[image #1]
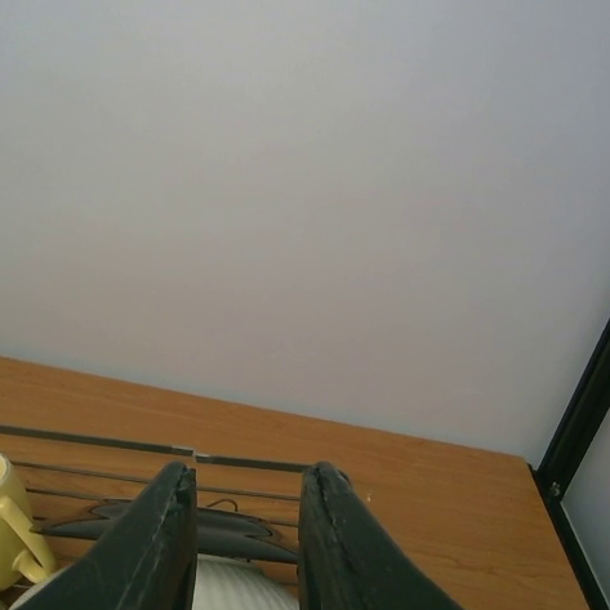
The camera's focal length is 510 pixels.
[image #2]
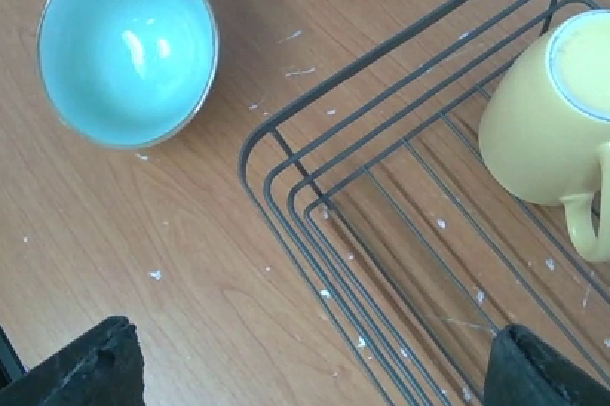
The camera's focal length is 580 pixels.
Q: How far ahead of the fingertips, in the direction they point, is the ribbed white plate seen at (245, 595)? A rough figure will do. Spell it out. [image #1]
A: eleven centimetres
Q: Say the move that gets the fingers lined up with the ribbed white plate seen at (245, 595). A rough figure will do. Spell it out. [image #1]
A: left: zero centimetres / down: twenty centimetres
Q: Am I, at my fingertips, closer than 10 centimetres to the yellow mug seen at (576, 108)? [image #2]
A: no
